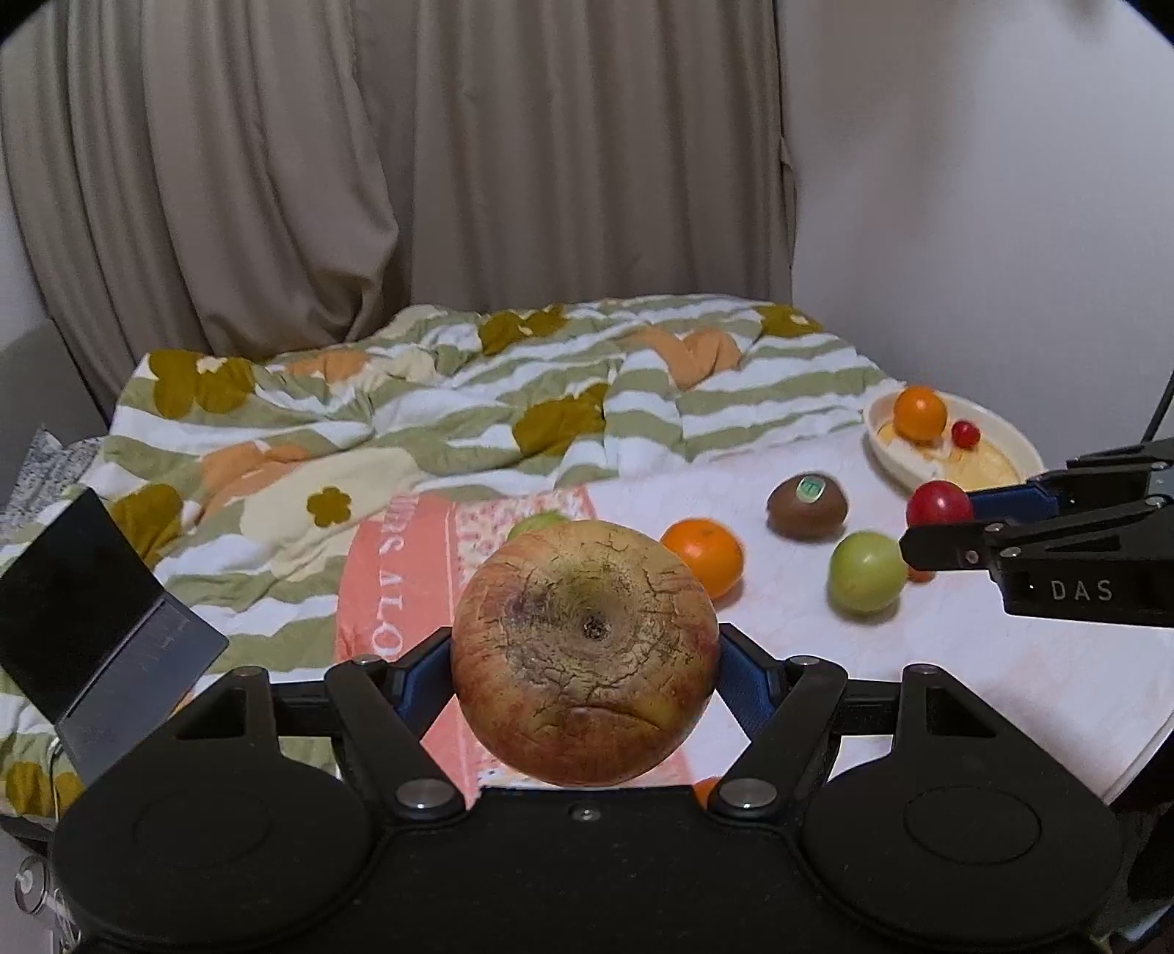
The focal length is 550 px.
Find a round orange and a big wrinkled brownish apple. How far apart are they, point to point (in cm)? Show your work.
Round orange: at (706, 548), depth ≈ 33.3 cm
Big wrinkled brownish apple: at (585, 637), depth ≈ 11.7 cm
Offset across the image ≈ 7.5 cm
Depth offset = 33.3 - 11.7 = 21.6 cm
Straight-line distance = √(offset across the image² + depth offset²) = √(7.5² + 21.6²) = 22.9 cm
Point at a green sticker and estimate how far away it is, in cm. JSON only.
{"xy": [808, 492], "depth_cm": 37.3}
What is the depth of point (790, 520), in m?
0.378
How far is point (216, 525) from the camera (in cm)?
68.6
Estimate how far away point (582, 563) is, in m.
0.128
